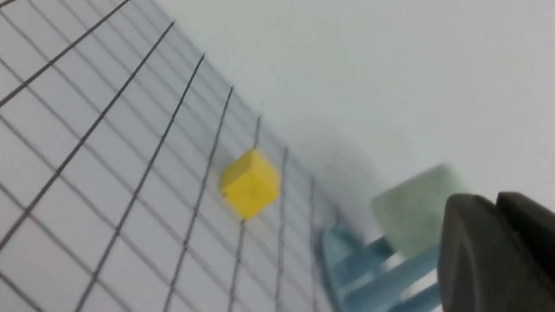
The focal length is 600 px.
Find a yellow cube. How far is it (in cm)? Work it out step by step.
Position in the image: (249, 184)
Edge pixels: (229, 202), (272, 166)
Size in pixels = sqrt((272 - 229)^2 + (202 - 166)^2) = 56 px
Physical size: about 4.8 cm
Depth = focal length * physical size / size in pixels = 600 * 4.8 / 56 = 51.4 cm
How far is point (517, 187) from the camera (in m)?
0.737
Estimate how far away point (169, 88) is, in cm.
54.0
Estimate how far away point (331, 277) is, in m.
0.574
